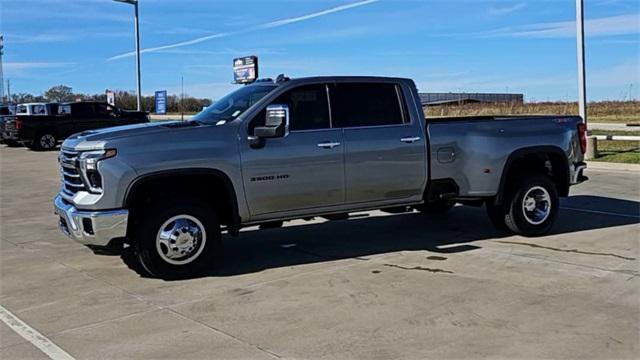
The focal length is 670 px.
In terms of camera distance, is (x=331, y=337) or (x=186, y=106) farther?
(x=186, y=106)

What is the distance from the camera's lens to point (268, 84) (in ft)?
24.0

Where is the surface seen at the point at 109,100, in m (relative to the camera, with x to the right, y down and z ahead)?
(-11.27, -4.26, 35.97)

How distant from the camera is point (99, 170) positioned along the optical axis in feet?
20.4

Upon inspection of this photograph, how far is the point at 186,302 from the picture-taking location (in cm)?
584

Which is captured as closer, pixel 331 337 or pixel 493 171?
pixel 331 337

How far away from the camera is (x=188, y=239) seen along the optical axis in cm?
661

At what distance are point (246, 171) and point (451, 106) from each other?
59.8 meters

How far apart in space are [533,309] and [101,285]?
4.00m

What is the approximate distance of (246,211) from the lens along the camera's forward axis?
22.4 feet

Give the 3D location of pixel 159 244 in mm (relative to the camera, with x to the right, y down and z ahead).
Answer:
(-1551, 623, 6492)

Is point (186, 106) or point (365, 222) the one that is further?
point (186, 106)

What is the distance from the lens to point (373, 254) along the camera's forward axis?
7559mm

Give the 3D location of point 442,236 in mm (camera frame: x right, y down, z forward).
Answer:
(1555, 717, 8523)

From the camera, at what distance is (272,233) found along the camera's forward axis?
9.09 metres

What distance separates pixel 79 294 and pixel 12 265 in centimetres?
181

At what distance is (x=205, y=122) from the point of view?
7141mm

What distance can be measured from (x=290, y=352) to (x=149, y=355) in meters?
0.97

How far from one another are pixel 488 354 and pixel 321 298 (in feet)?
5.86

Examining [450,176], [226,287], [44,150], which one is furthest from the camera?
[44,150]

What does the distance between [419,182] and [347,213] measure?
37.2 inches

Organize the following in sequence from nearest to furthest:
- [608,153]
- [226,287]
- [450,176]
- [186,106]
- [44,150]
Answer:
[226,287], [450,176], [608,153], [44,150], [186,106]

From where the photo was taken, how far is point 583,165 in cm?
872
